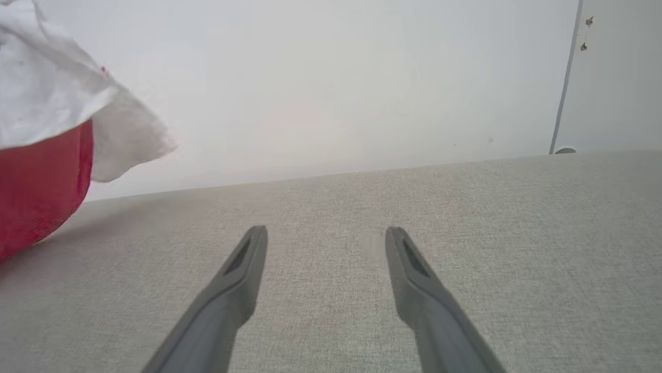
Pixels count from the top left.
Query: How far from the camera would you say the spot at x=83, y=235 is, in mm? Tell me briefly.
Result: The distance from the camera to the spot at x=83, y=235 is 374 mm.
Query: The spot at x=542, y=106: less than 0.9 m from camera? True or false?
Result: true
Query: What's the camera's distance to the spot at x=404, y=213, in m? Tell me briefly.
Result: The distance between the lens and the spot at x=404, y=213 is 0.289 m.
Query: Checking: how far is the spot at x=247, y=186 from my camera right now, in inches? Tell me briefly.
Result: The z-distance from the camera to the spot at x=247, y=186 is 17.0 in.
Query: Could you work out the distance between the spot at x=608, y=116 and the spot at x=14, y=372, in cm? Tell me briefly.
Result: The distance from the spot at x=608, y=116 to the spot at x=14, y=372 is 84.9 cm.
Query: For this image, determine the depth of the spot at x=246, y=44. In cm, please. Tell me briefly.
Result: The camera is separated from the spot at x=246, y=44 by 50.2 cm.
